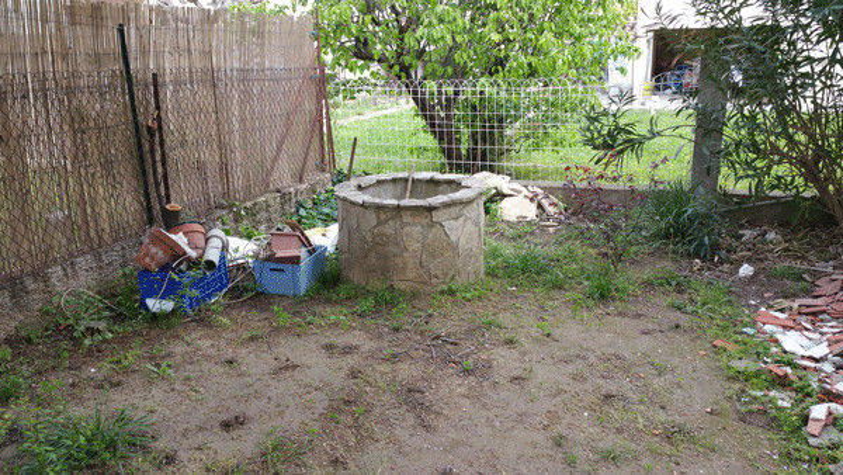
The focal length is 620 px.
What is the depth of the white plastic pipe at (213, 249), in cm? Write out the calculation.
Opposite edges: (219, 229), (209, 270)
Physical size ≈ 35.8 cm
Size in pixels = √((219 - 209)² + (270 - 229)²) = 42 px
Depth = focal length × physical size / size in pixels = 620 × 35.8 / 42 = 528.5 cm
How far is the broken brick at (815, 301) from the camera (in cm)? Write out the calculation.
Opposite edges: (793, 302), (831, 300)
Physical size ≈ 29.5 cm
Size in pixels = √((831 - 793)² + (302 - 300)²) = 38 px
Depth = focal length × physical size / size in pixels = 620 × 29.5 / 38 = 481.3 cm
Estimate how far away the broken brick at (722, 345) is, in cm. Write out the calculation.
Opposite edges: (712, 342), (736, 348)
Physical size ≈ 17.7 cm
Size in pixels = √((736 - 712)² + (348 - 342)²) = 25 px
Depth = focal length × physical size / size in pixels = 620 × 17.7 / 25 = 439.0 cm
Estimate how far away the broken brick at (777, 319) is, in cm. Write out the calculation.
Opposite edges: (756, 314), (799, 325)
Physical size ≈ 33.8 cm
Size in pixels = √((799 - 756)² + (325 - 314)²) = 44 px
Depth = focal length × physical size / size in pixels = 620 × 33.8 / 44 = 476.3 cm
